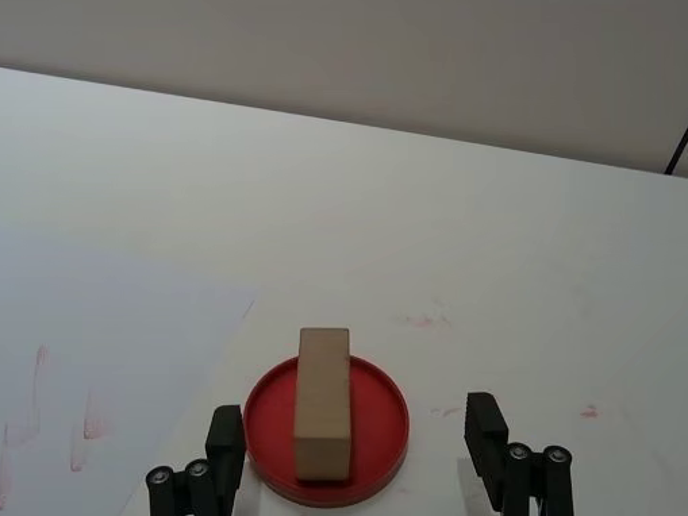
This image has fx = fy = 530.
proximity winner point [502, 269] vs point [464, 85] = Point [502, 269].
proximity winner point [358, 270] vs point [168, 470] = Point [168, 470].
proximity winner point [460, 381] vs point [237, 272] = Point [460, 381].
